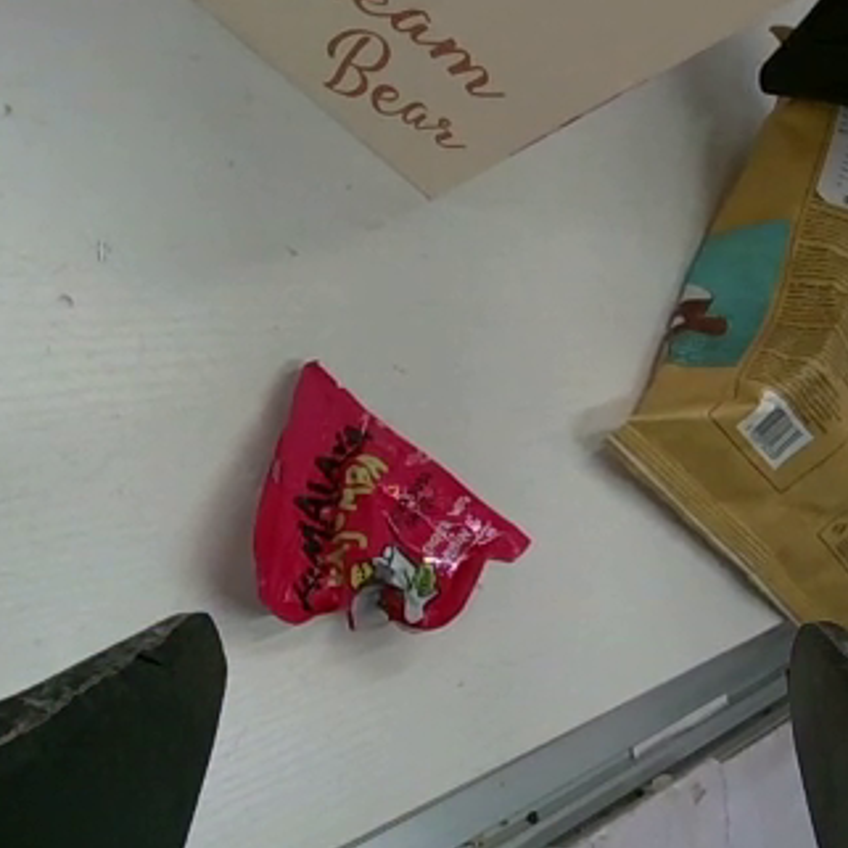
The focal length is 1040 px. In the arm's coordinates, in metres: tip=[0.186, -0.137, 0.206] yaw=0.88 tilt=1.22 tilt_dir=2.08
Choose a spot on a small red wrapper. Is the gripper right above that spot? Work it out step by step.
Small red wrapper: at (360, 513)
Where the gripper would land: (30, 675)
Gap right in the picture ~ 0.092 m
Gap up in the picture ~ 0.055 m
Picture right, in the arm's axes = (cos(yaw), sin(yaw)) = (cos(0.88), sin(0.88)) = (0.637, 0.771)
Picture up, in the arm's axes = (-sin(yaw), cos(yaw)) = (-0.771, 0.637)
Move = gap right * picture right + gap up * picture up = 0.092 * (0.637, 0.771) + 0.055 * (-0.771, 0.637) = (0.016, 0.106) m
Target = tip + move = (0.186, -0.137) + (0.016, 0.106) = (0.202, -0.031) m
Distance to move = sqrt(0.016**2 + 0.106**2) = 0.107 m
Lined up (within 0.02 m)? 0.107 >= 0.02, so no
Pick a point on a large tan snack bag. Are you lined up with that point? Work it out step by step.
Large tan snack bag: at (796, 416)
Where the gripper would land: (30, 675)
Gap right in the picture ~ 0.281 m
Gap up in the picture ~ 0.118 m
Picture right, in the arm's axes = (cos(yaw), sin(yaw)) = (cos(0.88), sin(0.88)) = (0.637, 0.771)
Picture up, in the arm's axes = (-sin(yaw), cos(yaw)) = (-0.771, 0.637)
Move = gap right * picture right + gap up * picture up = 0.281 * (0.637, 0.771) + 0.118 * (-0.771, 0.637) = (0.088, 0.292) m
Target = tip + move = (0.186, -0.137) + (0.088, 0.292) = (0.274, 0.155) m
Distance to move = sqrt(0.088**2 + 0.292**2) = 0.305 m
Lined up (within 0.02 m)? 0.305 >= 0.02, so no
